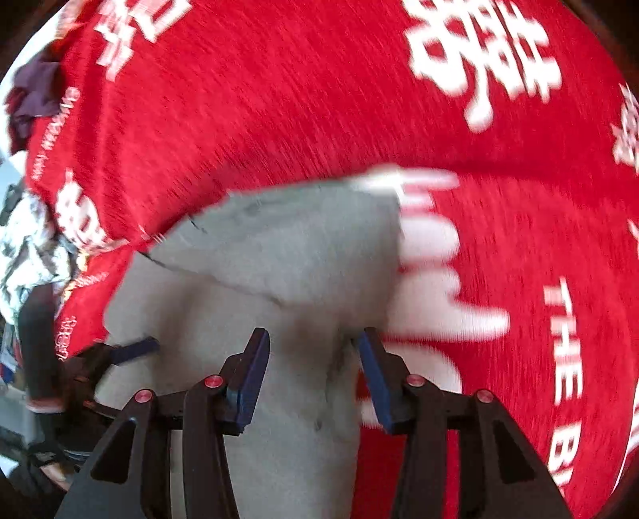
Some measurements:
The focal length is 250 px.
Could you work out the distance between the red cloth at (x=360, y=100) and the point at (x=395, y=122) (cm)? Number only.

3.9

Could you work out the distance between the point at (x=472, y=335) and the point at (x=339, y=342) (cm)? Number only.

9.8

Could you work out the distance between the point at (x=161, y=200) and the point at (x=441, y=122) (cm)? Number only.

38.6

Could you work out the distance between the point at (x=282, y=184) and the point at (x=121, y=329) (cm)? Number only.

31.4

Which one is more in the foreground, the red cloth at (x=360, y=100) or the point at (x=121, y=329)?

red cloth at (x=360, y=100)

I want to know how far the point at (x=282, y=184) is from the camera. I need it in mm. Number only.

281

